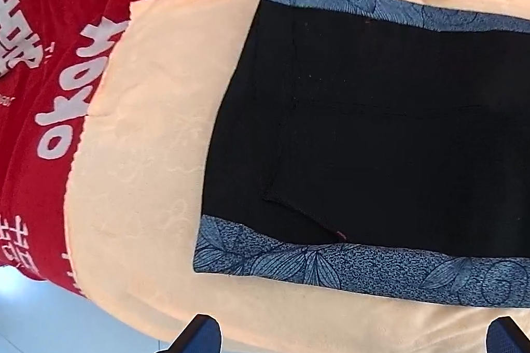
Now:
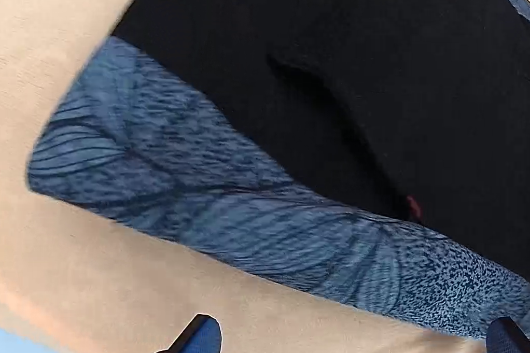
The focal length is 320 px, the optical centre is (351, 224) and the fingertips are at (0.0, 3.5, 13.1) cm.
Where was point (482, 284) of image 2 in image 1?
[383, 264]
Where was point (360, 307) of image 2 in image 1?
[327, 286]
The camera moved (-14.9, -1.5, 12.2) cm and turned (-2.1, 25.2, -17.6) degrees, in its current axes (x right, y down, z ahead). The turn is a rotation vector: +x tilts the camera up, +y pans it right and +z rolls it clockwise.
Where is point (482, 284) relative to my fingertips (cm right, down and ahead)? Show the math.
Same point in image 1: (383, 264)
Lens distortion: small
With the camera's turn undone = (383, 264) rotated by (2.1, -25.2, 17.6) degrees = (227, 240)
Parallax in x = 227 − 482 = -255 px
Pixels from centre = 227 − 351 = -124 px
Depth = (focal length × move right − pixels from centre × move ahead) / parallax = (320 × (-14.9) − (-124) × 12.2) / (-255) = (-4768 − (-1512.8)) / (-255) = -3255.2 / (-255) = 12.8 cm
Right of the camera ≈ 5.7 cm
Down from the camera ≈ 2.6 cm
Offset = (right, down, depth) − fingertips = (5.7, 2.6, 12.8) − (0.0, 3.5, 13.1) = (5.7, -0.9, -0.3) cm
If I closed now, would that point be between the fingertips? no
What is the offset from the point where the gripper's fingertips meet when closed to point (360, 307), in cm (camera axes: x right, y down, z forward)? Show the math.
Same point in image 1: (327, 286)
Lens distortion: small
With the camera's turn undone = (327, 286) rotated by (2.1, -25.2, 17.6) degrees = (153, 247)
Parallax in x = 153 − 360 = -207 px
Pixels from centre = 153 − 351 = -198 px
Depth = (focal length × move right − pixels from centre × move ahead) / parallax = (320 × (-14.9) − (-198) × 12.2) / (-207) = (-4768 − (-2415.6)) / (-207) = -2352.4 / (-207) = 11.4 cm
Right of the camera = (x − centre x) × depth / focal length = (360 − 351) × 11.4 / 320 = 0.3 cm
Down from the camera = (y − centre y) × depth / focal length = (307 − 224) × 11.4 / 320 = 3.0 cm
Offset = (right, down, depth) − fingertips = (0.3, 3.0, 11.4) − (0.0, 3.5, 13.1) = (0.3, -0.5, -1.7) cm
If I closed now, would that point be between the fingertips? yes
